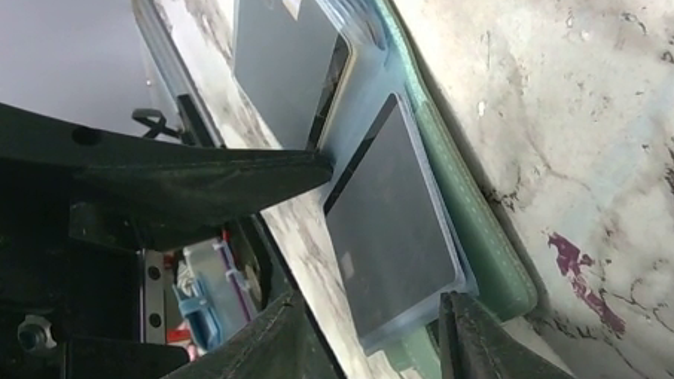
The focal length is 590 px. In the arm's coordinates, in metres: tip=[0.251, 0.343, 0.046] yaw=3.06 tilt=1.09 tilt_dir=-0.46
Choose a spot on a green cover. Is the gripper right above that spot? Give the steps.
Green cover: at (506, 287)
Going straight down, the gripper lands at: (434, 283)
Offset right in the picture ≈ 0.018 m
Offset up in the picture ≈ 0.008 m
Picture right, in the arm's axes = (cos(yaw), sin(yaw)) = (cos(3.06), sin(3.06)) = (-0.997, 0.082)
Picture up, in the arm's axes = (-sin(yaw), cos(yaw)) = (-0.082, -0.997)
Move = offset right × picture right + offset up × picture up = 0.018 × (-0.997, 0.082) + 0.008 × (-0.082, -0.997) = (-0.019, -0.007) m
New position = tip + move = (0.251, 0.343) + (-0.019, -0.007) = (0.232, 0.336) m
Distance to move = √((-0.019)² + (-0.007)²) = 0.02025 m
Lined up (within 0.02 m)? 0.02025 ≥ 0.02, so no
